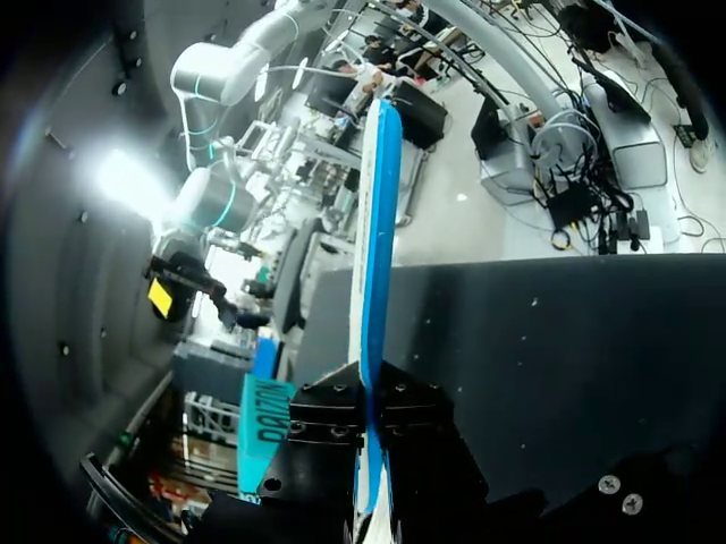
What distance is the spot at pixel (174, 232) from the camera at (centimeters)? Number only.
29.3
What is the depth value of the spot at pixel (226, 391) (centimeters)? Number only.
142.1
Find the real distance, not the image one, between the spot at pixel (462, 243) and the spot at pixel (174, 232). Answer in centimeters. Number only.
127.7
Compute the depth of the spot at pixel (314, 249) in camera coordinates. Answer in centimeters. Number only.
132.4
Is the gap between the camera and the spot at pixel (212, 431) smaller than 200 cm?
No.
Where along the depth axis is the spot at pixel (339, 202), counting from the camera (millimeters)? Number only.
3062
